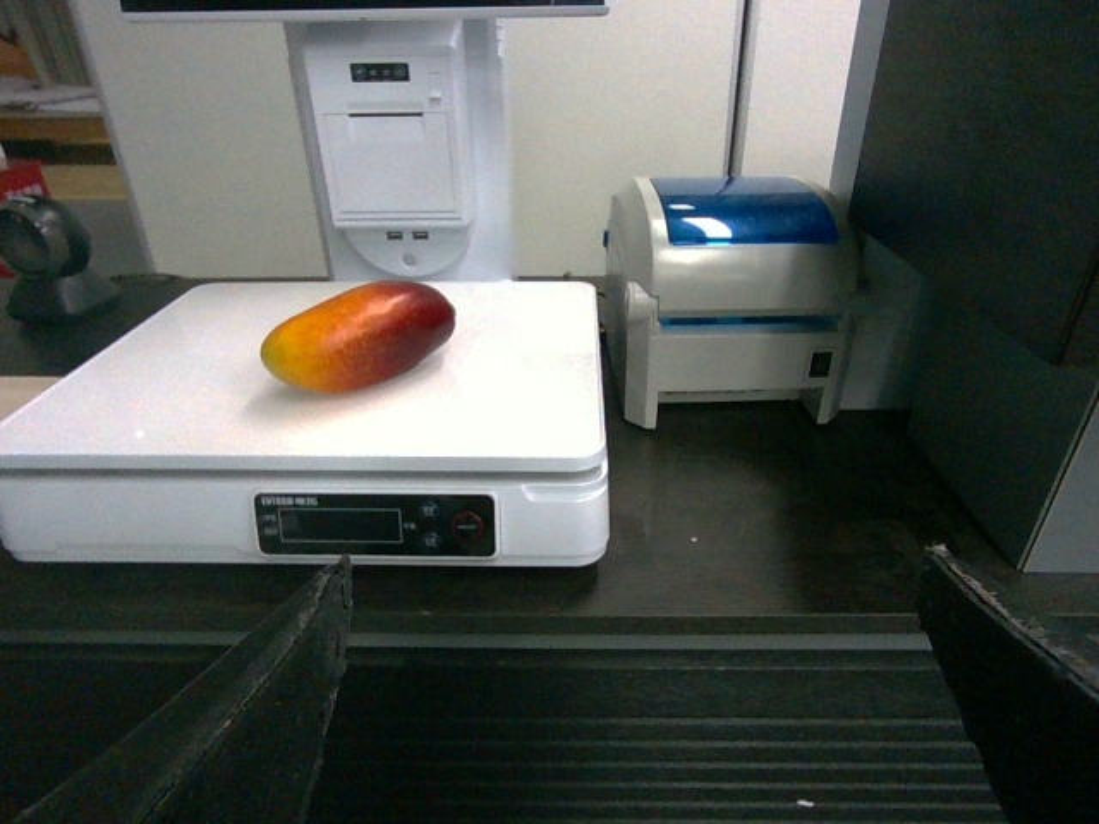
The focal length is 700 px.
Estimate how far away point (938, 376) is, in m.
0.503
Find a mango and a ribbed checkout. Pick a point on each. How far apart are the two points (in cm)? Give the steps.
Mango: at (358, 333), depth ≈ 40.2 cm
Ribbed checkout: at (636, 721), depth ≈ 41.9 cm
Difference across the image ≈ 28.3 cm
Depth difference = 41.9 − 40.2 = 1.7 cm
Total distance = √(difference across the image² + depth difference²) = √(28.3² + 1.7²) = 28.4 cm
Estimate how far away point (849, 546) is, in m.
0.437
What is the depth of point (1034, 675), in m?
0.077
